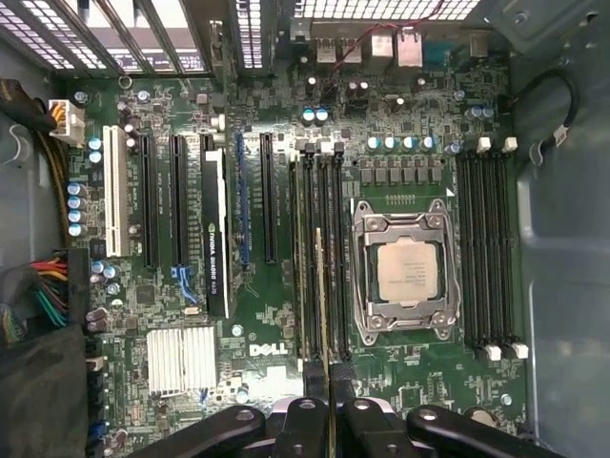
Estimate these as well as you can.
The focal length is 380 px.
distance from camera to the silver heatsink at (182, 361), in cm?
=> 25.1
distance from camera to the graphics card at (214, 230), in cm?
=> 19.5
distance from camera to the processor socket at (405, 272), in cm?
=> 26.7
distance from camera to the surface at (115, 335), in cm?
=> 25.6
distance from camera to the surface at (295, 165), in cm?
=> 24.4
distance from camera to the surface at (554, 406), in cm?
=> 25.8
